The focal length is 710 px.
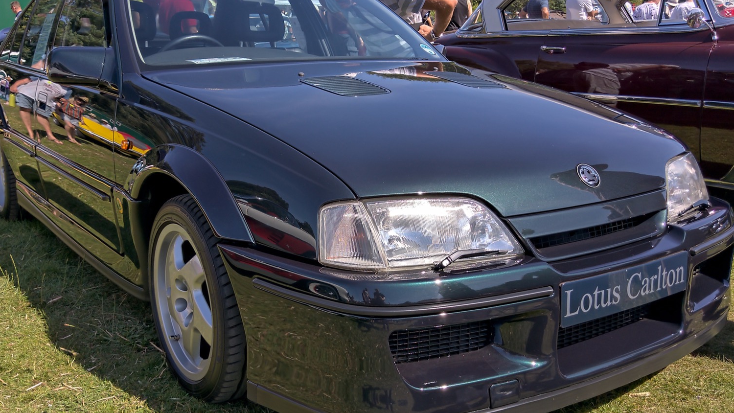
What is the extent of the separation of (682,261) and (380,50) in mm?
1682

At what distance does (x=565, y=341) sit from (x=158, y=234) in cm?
142

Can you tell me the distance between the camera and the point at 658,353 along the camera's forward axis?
2.14 metres

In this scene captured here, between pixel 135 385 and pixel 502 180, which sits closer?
pixel 502 180

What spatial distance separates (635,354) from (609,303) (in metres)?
0.21

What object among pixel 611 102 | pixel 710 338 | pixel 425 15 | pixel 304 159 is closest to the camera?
pixel 304 159

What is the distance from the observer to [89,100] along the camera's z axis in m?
2.98

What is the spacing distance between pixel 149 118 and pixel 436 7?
4806 mm

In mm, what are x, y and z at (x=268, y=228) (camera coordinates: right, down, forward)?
(-273, 60, 1961)

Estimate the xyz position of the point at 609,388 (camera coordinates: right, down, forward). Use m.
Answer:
(0.69, 0.52, 2.05)

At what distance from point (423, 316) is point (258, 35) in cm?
176

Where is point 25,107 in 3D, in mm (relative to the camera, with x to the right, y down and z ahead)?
(-1854, -536, 3813)

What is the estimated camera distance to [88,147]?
302 cm

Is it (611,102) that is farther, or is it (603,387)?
(611,102)

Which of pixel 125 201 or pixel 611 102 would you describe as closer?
pixel 125 201

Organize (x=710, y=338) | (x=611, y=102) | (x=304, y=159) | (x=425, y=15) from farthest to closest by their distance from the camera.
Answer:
(x=425, y=15), (x=611, y=102), (x=710, y=338), (x=304, y=159)

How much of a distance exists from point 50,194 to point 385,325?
2553 mm

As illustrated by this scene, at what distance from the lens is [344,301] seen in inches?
69.4

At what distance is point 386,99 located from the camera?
2422 millimetres

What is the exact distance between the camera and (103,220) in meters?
2.95

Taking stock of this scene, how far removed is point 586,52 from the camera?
4.85 m

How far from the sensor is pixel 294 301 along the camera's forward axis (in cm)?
186

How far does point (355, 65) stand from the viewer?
299cm
